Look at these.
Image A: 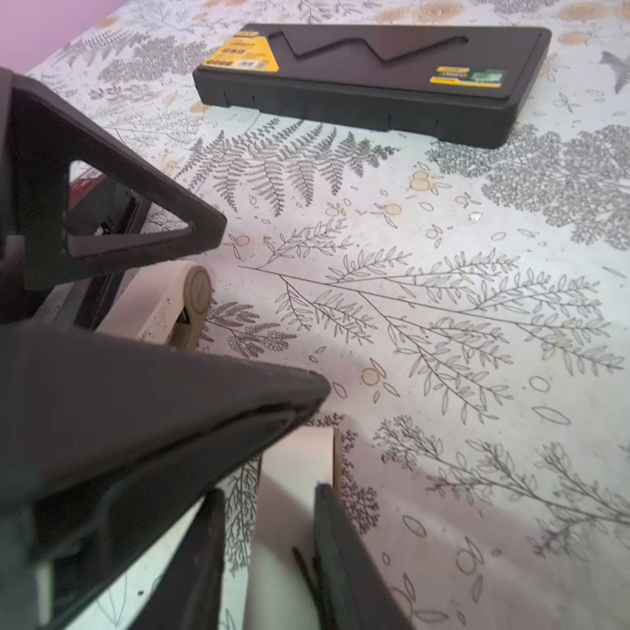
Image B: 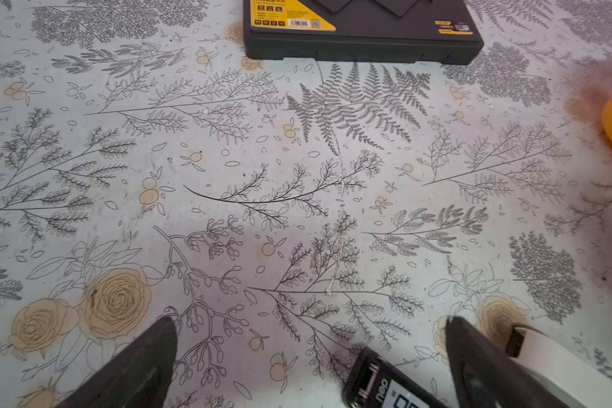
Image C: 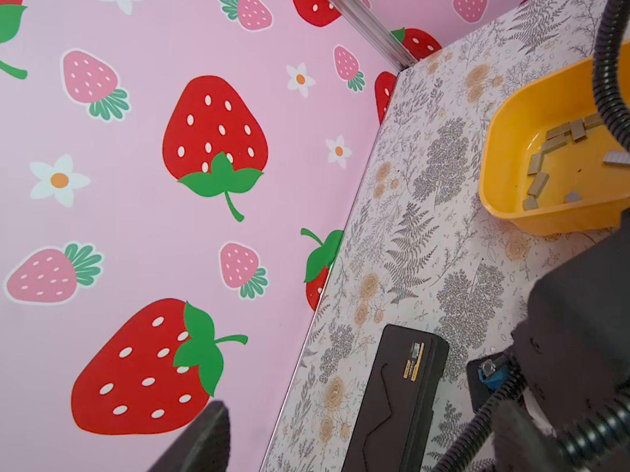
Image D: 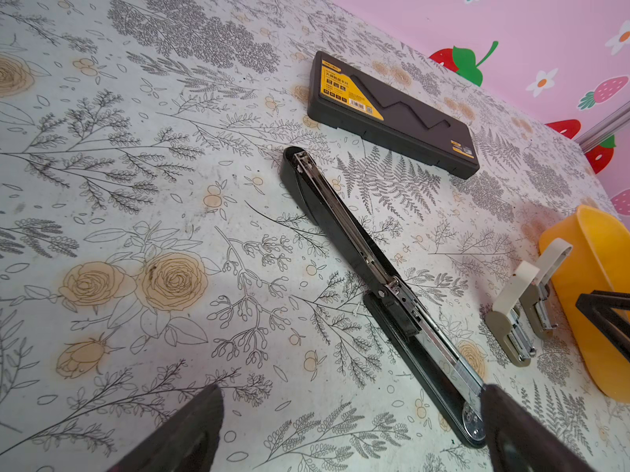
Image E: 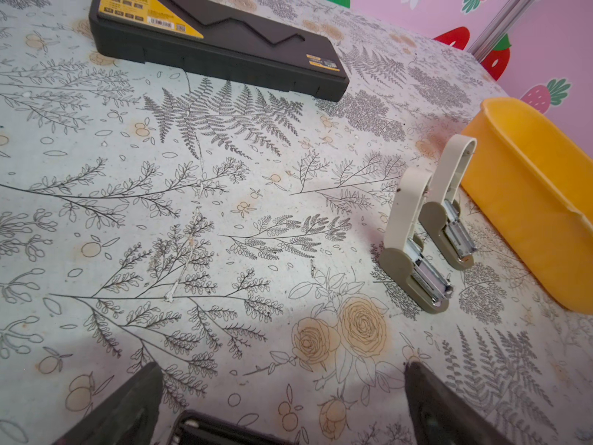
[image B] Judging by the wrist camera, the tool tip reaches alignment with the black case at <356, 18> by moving up.
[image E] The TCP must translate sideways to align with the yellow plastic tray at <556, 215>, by 26 cm to the right.
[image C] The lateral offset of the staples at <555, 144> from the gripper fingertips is 23 cm to the right.
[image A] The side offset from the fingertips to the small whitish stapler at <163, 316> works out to 4 cm to the left.
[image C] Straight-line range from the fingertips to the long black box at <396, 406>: 37 cm.
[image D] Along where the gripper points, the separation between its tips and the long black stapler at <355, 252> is 14 cm.
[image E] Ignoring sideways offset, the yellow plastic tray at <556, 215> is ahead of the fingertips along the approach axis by 15 cm.
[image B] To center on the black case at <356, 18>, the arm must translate right.
